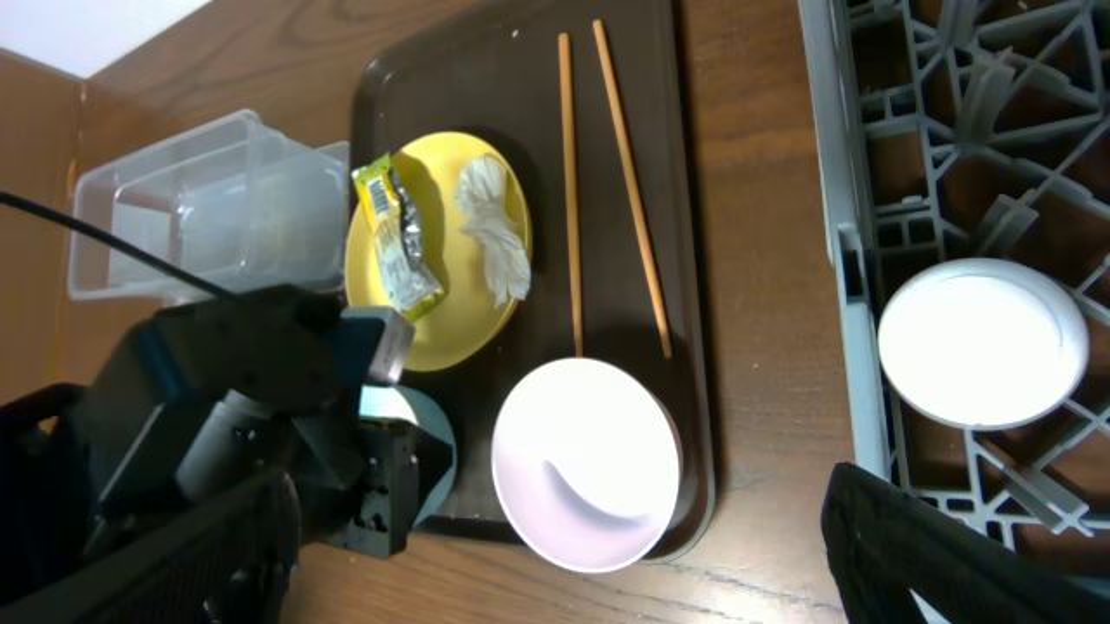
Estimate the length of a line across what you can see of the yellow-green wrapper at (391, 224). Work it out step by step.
True size ≈ 12.7 cm
Edges: (371, 163), (421, 314)
Size in pixels = √((421 − 371)² + (314 − 163)²) = 159 px
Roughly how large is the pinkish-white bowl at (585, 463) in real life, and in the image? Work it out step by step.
True size ≈ 11.9 cm
Edges: (586, 359), (586, 572)
Size in pixels = 572 − 359 = 213 px
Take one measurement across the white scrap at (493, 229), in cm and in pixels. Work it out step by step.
True size ≈ 3.4 cm
Edges: (469, 235), (516, 225)
Size in pixels = √((516 − 469)² + (235 − 225)²) = 48 px
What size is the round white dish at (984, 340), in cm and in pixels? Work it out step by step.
True size ≈ 5.8 cm
Edges: (983, 259), (983, 430)
Size in pixels = 430 − 259 = 171 px
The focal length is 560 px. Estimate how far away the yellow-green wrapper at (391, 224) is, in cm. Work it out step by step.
Distance = focal length × true size / size in pixels = 560 × 12.7 / 159 = 44.7 cm
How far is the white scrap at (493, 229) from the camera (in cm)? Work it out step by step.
Distance = focal length × true size / size in pixels = 560 × 3.4 / 48 = 39.7 cm
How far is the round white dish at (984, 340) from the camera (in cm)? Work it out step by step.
Distance = focal length × true size / size in pixels = 560 × 5.8 / 171 = 19.0 cm
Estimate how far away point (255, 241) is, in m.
0.424
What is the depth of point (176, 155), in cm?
52.2
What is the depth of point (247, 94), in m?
0.624
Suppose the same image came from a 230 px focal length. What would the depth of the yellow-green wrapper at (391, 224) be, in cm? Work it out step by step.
Distance = focal length × true size / size in pixels = 230 × 12.7 / 159 = 18.4 cm
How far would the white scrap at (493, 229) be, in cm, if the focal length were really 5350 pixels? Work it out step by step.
Distance = focal length × true size / size in pixels = 5350 × 3.4 / 48 = 379.0 cm
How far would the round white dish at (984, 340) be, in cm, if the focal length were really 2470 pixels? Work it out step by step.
Distance = focal length × true size / size in pixels = 2470 × 5.8 / 171 = 83.8 cm
